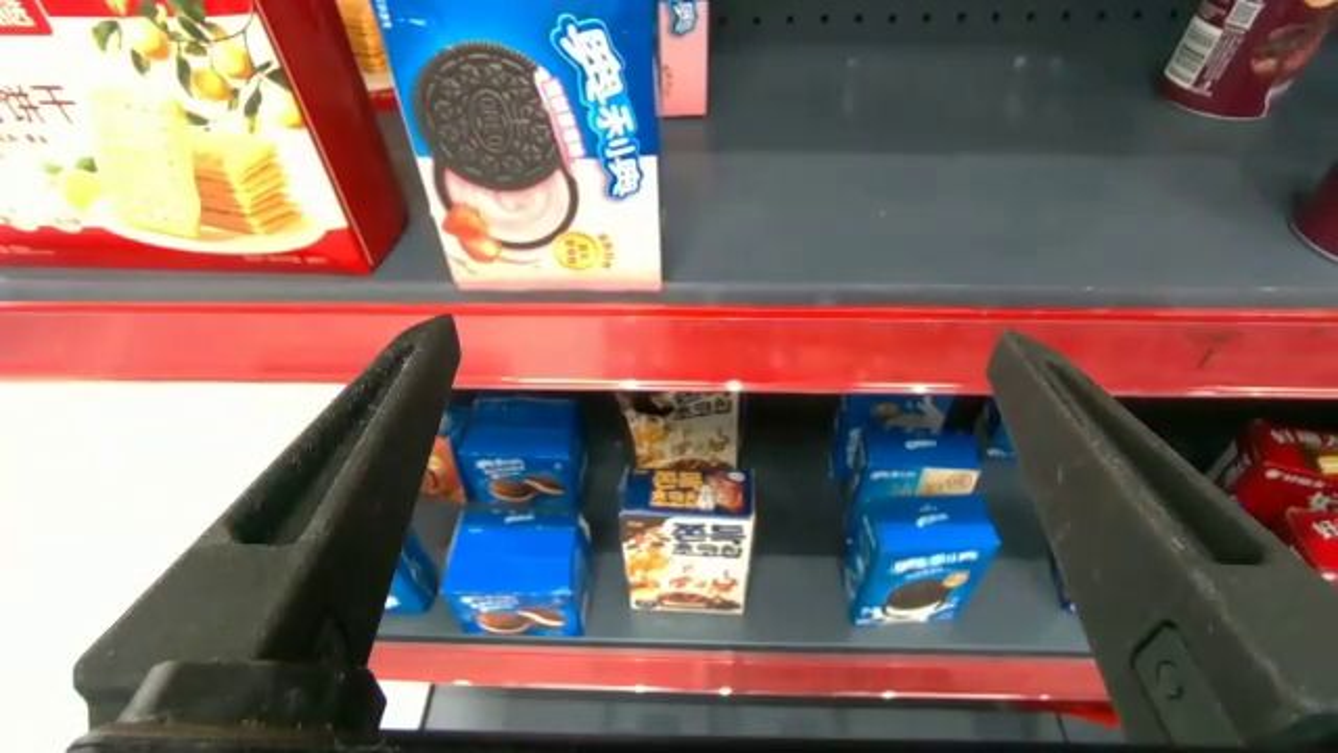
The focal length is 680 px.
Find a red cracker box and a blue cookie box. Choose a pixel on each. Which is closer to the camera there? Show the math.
Red cracker box: at (197, 157), depth ≈ 19.9 cm
Blue cookie box: at (523, 442), depth ≈ 63.0 cm
Depths: 19.9 < 63.0
Closer to the camera: red cracker box
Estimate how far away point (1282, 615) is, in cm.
7.1
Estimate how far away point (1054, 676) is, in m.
0.605
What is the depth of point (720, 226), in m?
0.278
